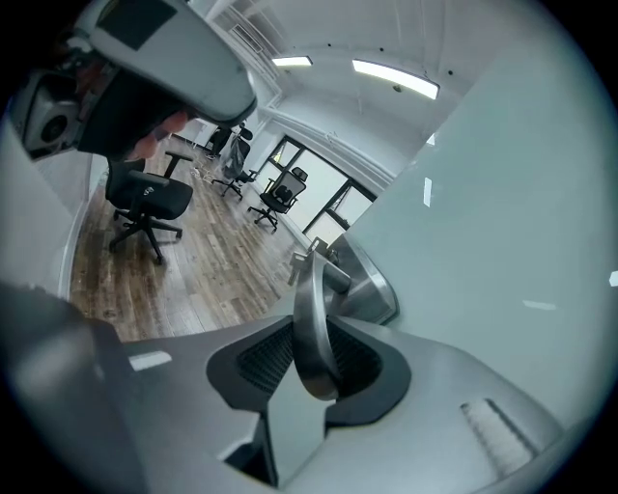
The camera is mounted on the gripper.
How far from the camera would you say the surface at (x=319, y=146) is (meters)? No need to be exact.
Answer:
2.93 meters
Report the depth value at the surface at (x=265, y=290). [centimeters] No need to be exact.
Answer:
139 centimeters
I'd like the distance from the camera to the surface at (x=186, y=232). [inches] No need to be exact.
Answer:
47 inches
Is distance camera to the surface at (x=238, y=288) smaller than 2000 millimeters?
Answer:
yes
